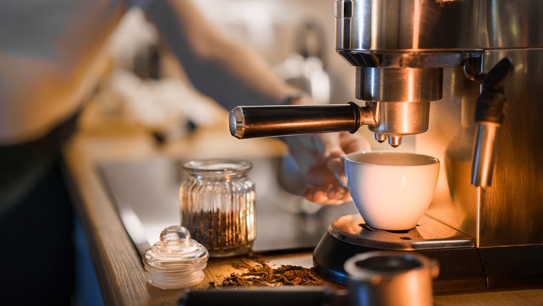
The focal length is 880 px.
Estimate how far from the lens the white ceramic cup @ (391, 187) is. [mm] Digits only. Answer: 813
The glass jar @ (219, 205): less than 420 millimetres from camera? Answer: no
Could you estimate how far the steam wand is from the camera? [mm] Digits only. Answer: 714
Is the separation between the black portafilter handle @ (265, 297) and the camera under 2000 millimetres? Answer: yes
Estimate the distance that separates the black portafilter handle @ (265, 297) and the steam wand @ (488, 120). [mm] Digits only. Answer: 231
